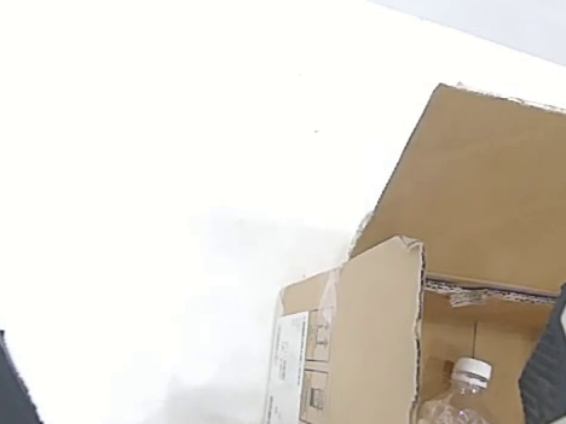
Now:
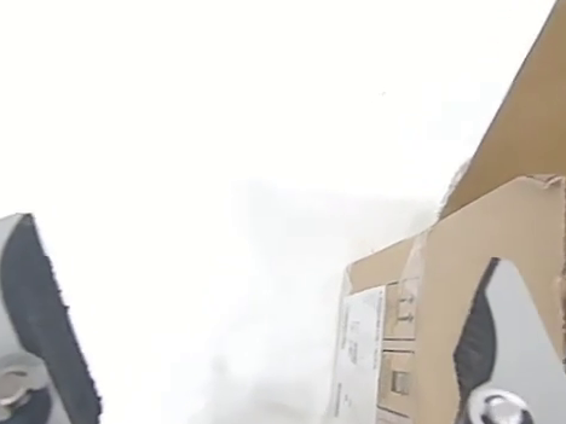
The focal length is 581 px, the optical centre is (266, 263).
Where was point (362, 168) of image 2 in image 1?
[295, 200]
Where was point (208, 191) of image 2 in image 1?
[153, 220]
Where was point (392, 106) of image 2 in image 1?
[324, 144]
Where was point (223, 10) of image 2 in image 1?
[169, 52]
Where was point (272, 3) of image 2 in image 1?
[215, 46]
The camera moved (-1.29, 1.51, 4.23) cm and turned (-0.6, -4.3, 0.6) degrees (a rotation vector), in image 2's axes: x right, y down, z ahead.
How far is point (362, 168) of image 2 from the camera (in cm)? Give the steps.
Same point in image 1: (295, 200)
Lens distortion: small
Corrected for the turn = (295, 200) rotated by (0.6, 4.3, -0.6) degrees = (338, 193)
Parallax in y = 193 - 168 = 25 px
Pixels from centre = 193 - 263 = -70 px
Depth = (focal length × move down - pixels from centre × move ahead) / parallax = (581 × 1.51 - (-70) × 4.23) / 25 = (877.31 - (-296.1)) / 25 = 1173.41 / 25 = 46.9 cm
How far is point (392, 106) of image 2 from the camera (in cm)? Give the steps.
Same point in image 1: (324, 144)
Lens distortion: small
Corrected for the turn = (324, 144) rotated by (0.6, 4.3, -0.6) degrees = (367, 136)
Parallax in y = 136 - 106 = 30 px
Pixels from centre = 136 - 263 = -127 px
Depth = (focal length × move down - pixels from centre × move ahead) / parallax = (581 × 1.51 - (-127) × 4.23) / 30 = (877.31 - (-537.21)) / 30 = 1414.52 / 30 = 47.2 cm
